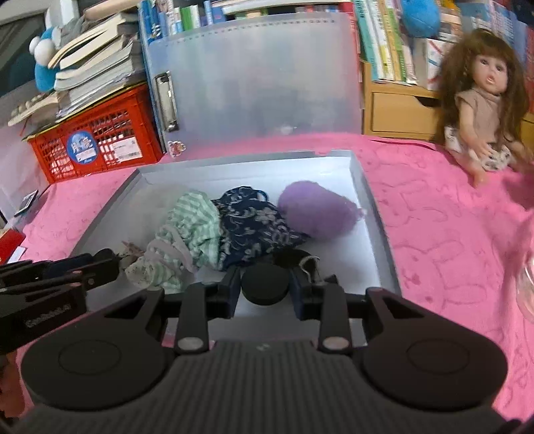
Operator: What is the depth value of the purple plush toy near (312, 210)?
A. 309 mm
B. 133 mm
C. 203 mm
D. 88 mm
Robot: C.
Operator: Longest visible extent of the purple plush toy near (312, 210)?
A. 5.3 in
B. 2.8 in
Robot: B.
